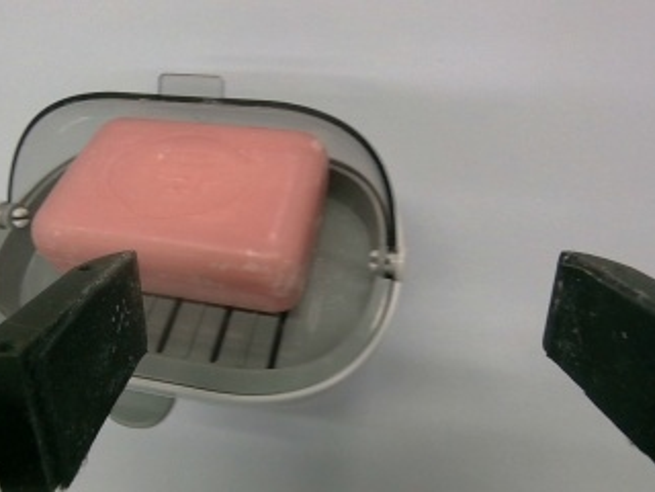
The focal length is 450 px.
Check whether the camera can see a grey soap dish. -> Yep.
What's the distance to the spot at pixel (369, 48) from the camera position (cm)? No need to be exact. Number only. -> 19
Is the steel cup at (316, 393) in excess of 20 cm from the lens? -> Not in frame.
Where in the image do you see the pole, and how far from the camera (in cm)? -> Not found.
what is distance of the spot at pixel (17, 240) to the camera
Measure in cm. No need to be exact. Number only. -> 15
